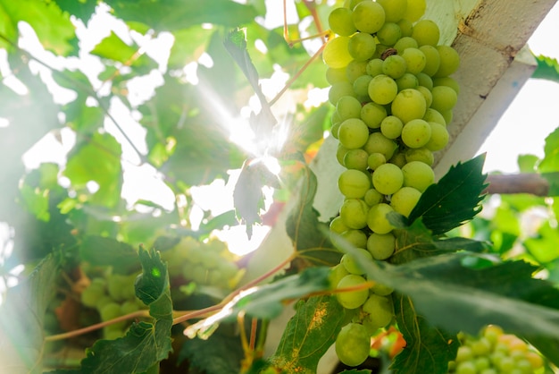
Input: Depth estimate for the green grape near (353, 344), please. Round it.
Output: Somewhere near 33 cm.
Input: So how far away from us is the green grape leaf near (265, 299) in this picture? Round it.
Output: Its depth is about 27 cm.
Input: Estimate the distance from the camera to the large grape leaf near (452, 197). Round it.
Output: 33 cm, roughly.
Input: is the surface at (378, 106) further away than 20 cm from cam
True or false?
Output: True.
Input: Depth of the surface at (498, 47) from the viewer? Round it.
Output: Its depth is about 39 cm.
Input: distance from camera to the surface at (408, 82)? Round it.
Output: That's 36 cm.
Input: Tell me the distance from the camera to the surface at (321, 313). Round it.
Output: About 36 cm.
